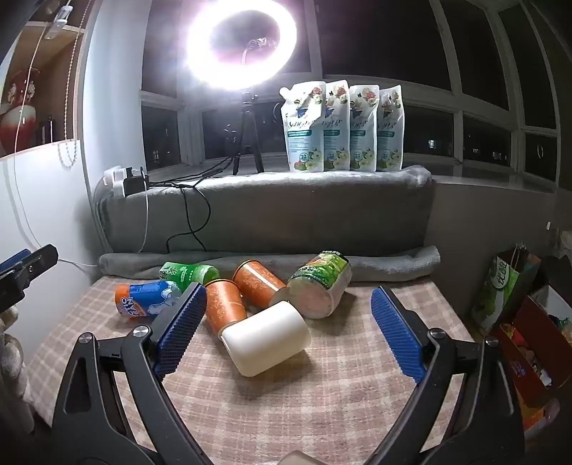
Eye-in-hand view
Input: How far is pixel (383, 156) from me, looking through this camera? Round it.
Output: Looks like 48 cm.
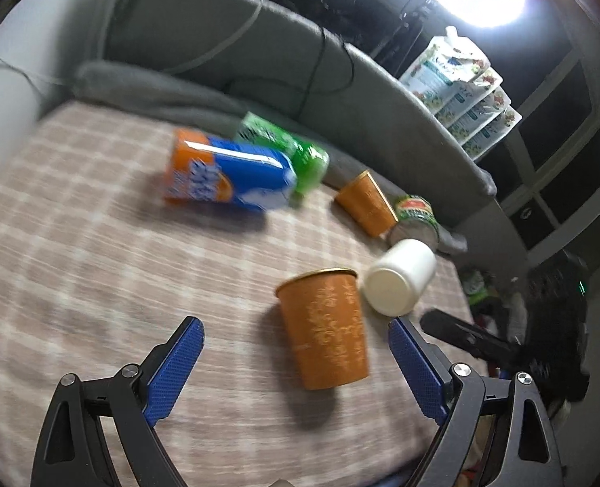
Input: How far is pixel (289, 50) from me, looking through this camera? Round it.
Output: Looks like 26 cm.
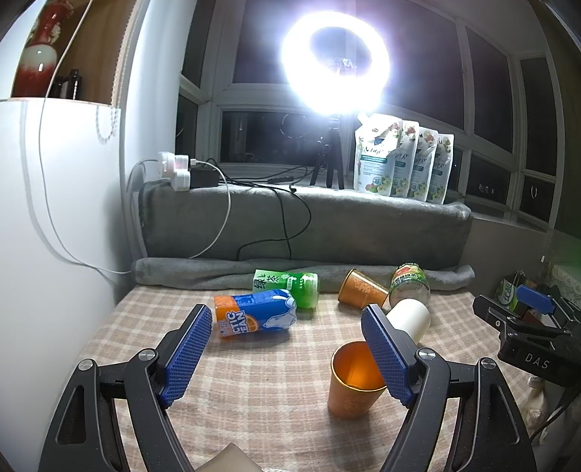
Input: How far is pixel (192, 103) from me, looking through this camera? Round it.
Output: Looks like 92 cm.
